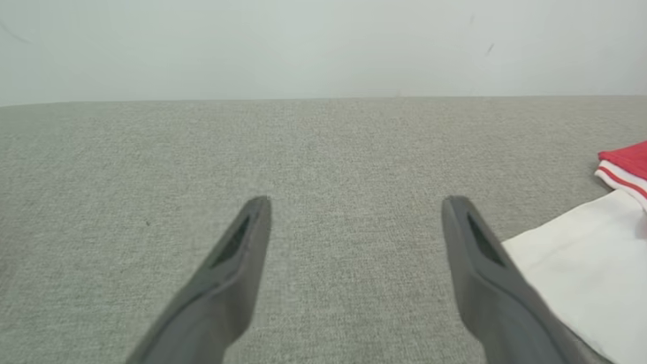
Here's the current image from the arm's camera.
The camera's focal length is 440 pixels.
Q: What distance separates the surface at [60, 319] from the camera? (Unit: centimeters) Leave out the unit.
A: 18.4
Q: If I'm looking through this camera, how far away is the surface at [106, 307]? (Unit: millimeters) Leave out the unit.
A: 189
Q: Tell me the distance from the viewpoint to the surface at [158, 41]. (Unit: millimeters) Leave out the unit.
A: 501
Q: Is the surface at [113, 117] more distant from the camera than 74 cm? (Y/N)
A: N
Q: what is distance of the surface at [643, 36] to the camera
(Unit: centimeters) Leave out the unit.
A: 54.7
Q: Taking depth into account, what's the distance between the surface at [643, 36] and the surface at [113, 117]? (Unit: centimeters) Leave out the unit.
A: 64.7
